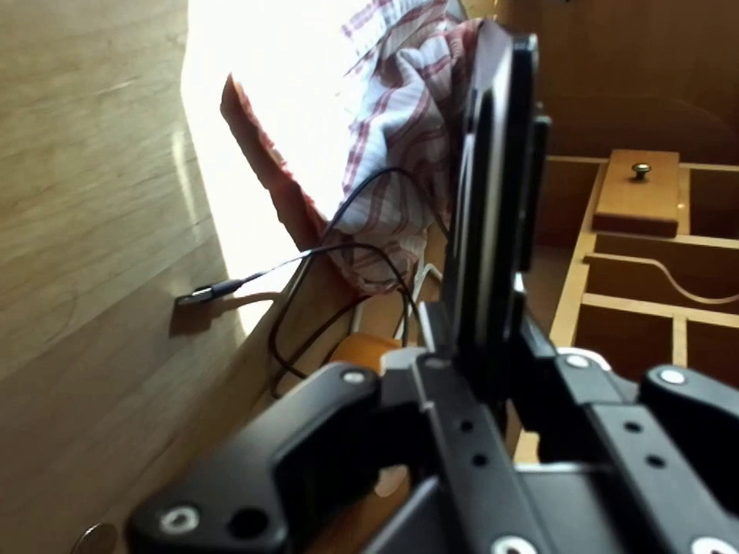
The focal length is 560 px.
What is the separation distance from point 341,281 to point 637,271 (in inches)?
11.94

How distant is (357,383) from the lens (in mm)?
116

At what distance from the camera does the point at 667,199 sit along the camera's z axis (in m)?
0.62

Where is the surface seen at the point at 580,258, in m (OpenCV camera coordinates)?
(0.211, -0.018, 0.568)

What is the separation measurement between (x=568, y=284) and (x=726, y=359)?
140mm

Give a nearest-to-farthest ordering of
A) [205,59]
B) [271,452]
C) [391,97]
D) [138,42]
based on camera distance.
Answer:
[271,452] → [138,42] → [205,59] → [391,97]

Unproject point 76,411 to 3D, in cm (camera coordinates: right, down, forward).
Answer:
(-11.9, 5.4, 22.9)

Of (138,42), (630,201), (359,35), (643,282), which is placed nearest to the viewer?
(138,42)

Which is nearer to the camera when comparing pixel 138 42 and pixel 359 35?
pixel 138 42

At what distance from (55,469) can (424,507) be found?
19.5cm

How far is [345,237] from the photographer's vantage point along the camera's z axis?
0.39 meters

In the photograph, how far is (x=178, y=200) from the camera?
0.864 feet

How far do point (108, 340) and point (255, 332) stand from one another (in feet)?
0.34

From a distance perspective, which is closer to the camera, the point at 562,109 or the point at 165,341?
the point at 165,341

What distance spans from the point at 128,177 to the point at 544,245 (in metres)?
0.72

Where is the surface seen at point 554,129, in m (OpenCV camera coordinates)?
(0.289, -0.231, 0.885)

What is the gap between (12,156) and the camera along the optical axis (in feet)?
0.63

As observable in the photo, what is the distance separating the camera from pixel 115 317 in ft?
0.79

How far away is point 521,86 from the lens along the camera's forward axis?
4.13 inches

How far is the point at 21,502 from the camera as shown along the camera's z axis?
212mm

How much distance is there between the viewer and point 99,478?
24.4cm

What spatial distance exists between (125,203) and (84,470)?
11.3 centimetres

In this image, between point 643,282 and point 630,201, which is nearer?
point 643,282
